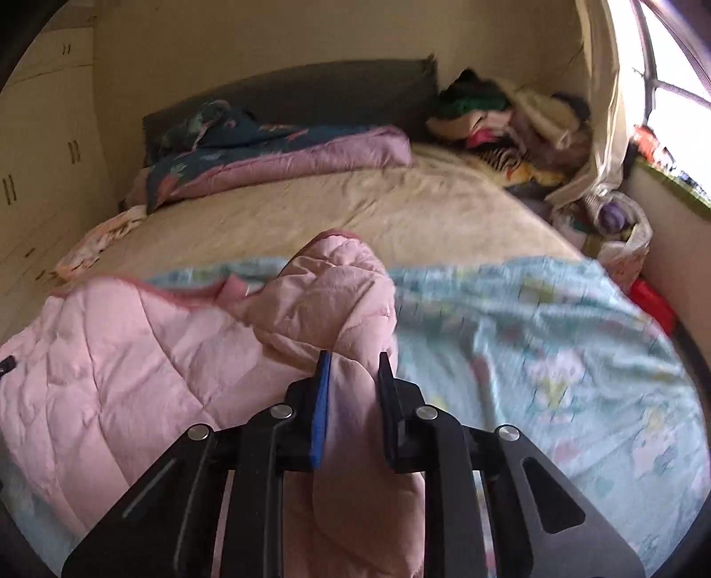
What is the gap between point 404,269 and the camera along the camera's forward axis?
398 mm

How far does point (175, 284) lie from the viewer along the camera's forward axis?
1.306 ft

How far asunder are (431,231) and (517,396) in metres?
0.365

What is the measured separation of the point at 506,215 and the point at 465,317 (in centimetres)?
40.6

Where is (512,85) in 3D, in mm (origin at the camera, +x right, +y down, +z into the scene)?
(982, -1278, 1103)

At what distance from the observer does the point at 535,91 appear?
3.435 feet

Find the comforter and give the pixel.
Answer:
(147, 355)

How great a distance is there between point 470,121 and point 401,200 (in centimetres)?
85.6

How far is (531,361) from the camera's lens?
0.245 metres

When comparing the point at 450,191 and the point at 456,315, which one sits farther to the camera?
the point at 450,191

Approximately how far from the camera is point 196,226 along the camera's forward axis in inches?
26.85

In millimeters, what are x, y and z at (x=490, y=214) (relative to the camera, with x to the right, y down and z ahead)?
(316, -179, 557)

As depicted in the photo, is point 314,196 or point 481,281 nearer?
point 481,281

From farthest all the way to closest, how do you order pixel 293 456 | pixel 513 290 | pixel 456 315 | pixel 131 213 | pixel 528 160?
pixel 528 160 > pixel 131 213 > pixel 513 290 > pixel 456 315 > pixel 293 456

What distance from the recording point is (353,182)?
799 mm

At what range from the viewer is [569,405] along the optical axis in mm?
193

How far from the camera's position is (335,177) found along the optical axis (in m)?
0.887

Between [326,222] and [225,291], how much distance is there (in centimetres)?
31.7
